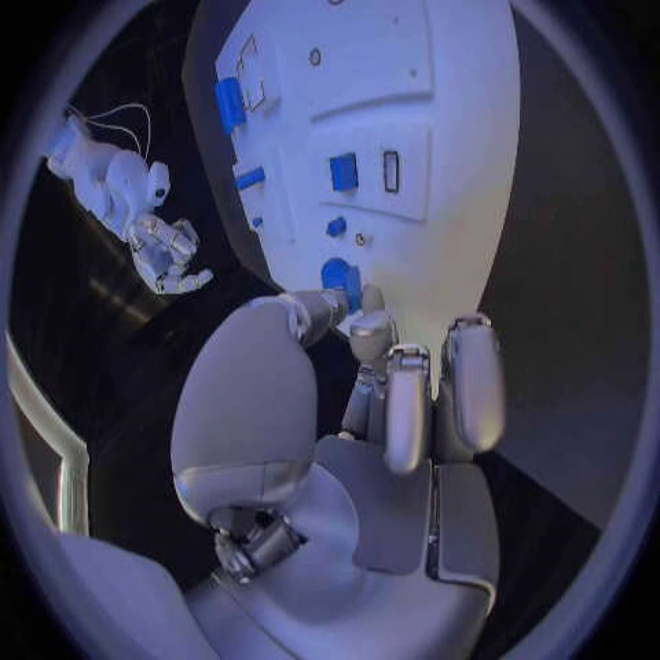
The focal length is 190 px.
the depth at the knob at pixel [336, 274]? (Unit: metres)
0.218 metres

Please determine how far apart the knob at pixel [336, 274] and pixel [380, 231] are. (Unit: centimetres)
7.4 centimetres

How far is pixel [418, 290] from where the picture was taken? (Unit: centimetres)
16.2 centimetres

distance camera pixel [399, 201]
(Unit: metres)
0.125 metres

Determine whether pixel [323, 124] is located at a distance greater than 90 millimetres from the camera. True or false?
True

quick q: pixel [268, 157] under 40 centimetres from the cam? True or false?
True

